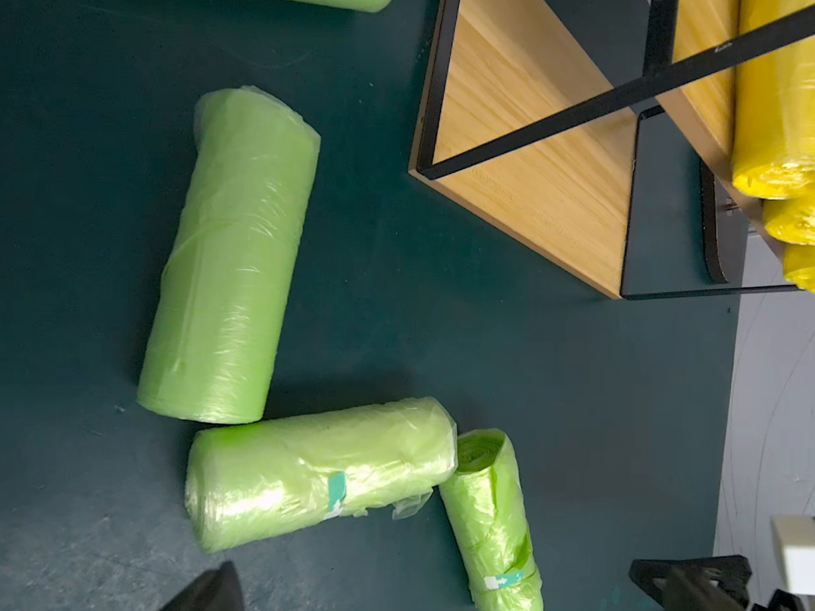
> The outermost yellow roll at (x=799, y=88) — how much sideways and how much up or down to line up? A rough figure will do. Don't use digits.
Fifteen centimetres to the right; nine centimetres up.
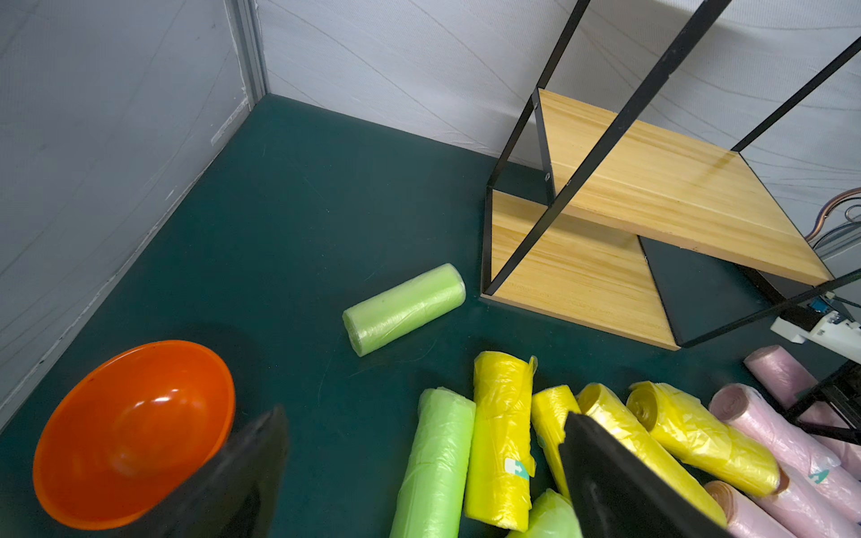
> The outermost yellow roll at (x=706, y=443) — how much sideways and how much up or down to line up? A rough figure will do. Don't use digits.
Twenty-eight centimetres to the right; twenty-one centimetres down.
